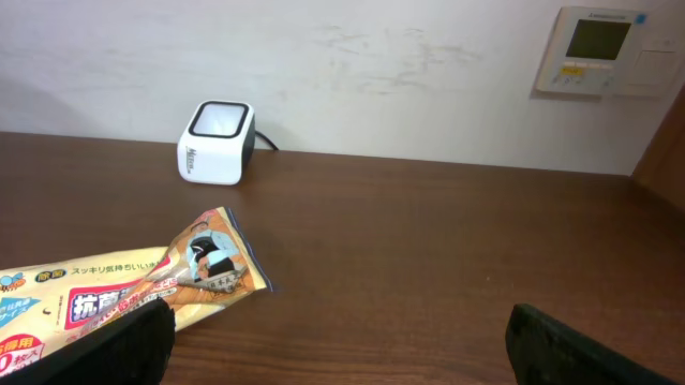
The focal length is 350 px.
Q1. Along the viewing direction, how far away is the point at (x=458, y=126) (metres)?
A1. 0.616 m

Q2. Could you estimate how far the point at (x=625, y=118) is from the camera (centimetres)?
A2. 61.5 cm

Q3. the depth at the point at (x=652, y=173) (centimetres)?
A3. 62.7 cm

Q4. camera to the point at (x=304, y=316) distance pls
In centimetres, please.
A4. 30.6 cm

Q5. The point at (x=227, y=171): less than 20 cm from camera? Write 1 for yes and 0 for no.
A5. 0

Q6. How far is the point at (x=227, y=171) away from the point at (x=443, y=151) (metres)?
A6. 0.381 m

